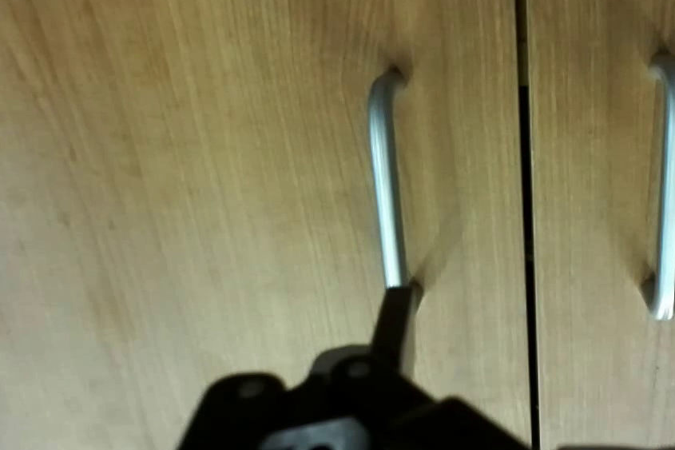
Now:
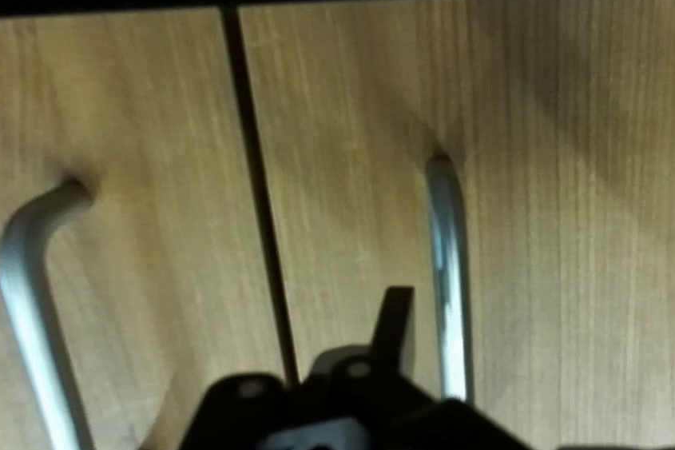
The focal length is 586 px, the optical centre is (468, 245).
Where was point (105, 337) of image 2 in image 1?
[400, 189]
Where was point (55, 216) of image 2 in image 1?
[393, 91]
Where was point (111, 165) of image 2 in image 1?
[421, 57]
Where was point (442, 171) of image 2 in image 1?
[670, 58]
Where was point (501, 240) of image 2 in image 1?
out of view
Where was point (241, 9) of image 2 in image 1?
out of view
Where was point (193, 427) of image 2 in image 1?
on the gripper
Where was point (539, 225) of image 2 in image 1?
out of view
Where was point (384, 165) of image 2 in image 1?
[618, 59]
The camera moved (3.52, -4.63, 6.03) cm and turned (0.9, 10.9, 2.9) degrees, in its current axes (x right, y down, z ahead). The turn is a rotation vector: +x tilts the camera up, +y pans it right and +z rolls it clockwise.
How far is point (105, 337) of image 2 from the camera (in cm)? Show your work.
Match in image 1: (400, 189)
Lens distortion: small
With the camera's turn undone = (400, 189) rotated by (-0.9, -10.9, -2.9) degrees = (281, 203)
Shift in x = 281 - 105 = 176 px
Pixels from centre = 281 - 468 = -187 px
Depth = (focal length * move right - pixels from centre * move ahead) / shift = (586 * 3.52 - (-187) * 6.03) / 176 = (2062.72 - (-1127.61)) / 176 = 3190.33 / 176 = 18.1 cm
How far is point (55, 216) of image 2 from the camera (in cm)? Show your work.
Match in image 1: (393, 91)
Lens distortion: small
With the camera's turn undone = (393, 91) rotated by (-0.9, -10.9, -2.9) degrees = (268, 101)
Shift in x = 268 - 55 = 213 px
Pixels from centre = 268 - 468 = -200 px
Depth = (focal length * move right - pixels from centre * move ahead) / shift = (586 * 3.52 - (-200) * 6.03) / 213 = (2062.72 - (-1206)) / 213 = 3268.72 / 213 = 15.3 cm
